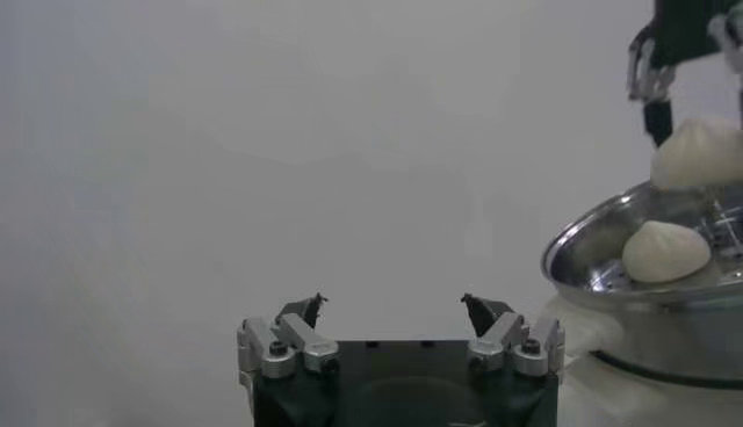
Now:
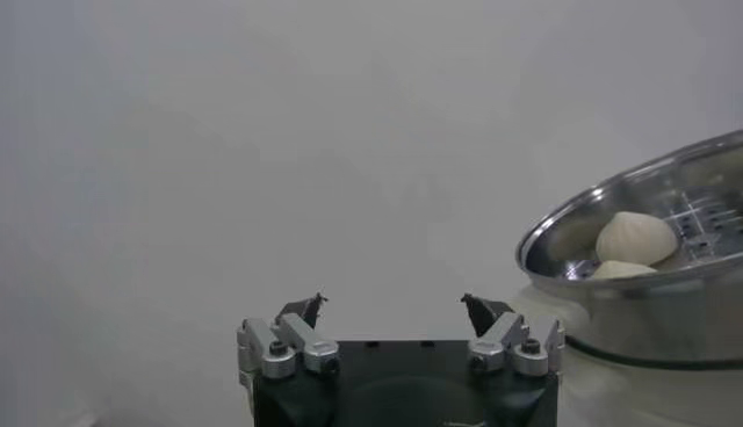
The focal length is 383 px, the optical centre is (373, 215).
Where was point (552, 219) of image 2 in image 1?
[576, 227]
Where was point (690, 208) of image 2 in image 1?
[723, 217]
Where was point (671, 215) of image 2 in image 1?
[702, 224]
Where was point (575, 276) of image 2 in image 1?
[601, 287]
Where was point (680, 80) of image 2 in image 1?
[707, 85]
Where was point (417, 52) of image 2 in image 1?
[436, 57]
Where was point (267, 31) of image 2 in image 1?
[286, 36]
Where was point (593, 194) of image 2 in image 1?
[621, 201]
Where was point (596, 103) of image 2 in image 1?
[618, 109]
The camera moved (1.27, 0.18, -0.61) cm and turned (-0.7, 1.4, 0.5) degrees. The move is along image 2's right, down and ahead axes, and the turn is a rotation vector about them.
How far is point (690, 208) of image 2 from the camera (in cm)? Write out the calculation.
Match in image 1: (723, 217)
Lens distortion: small
Without the rotation = (723, 217) rotated by (0.7, -1.4, -0.5) degrees = (706, 209)
Parallax in x = 706 - 690 = 16 px
Pixels from centre = 706 - 373 = 333 px
Depth = (focal length * move right - pixels from centre * move ahead) / parallax = (383 * 1.27 - 333 * (-0.61)) / 16 = (486.41 - (-203.13)) / 16 = 689.54 / 16 = 43.1 cm
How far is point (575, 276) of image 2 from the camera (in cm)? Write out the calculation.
Match in image 1: (601, 287)
Lens distortion: small
Without the rotation = (601, 287) rotated by (0.7, -1.4, -0.5) degrees = (589, 279)
Parallax in x = 589 - 575 = 14 px
Pixels from centre = 589 - 373 = 216 px
Depth = (focal length * move right - pixels from centre * move ahead) / parallax = (383 * 1.27 - 216 * (-0.61)) / 14 = (486.41 - (-131.76)) / 14 = 618.17 / 14 = 44.2 cm
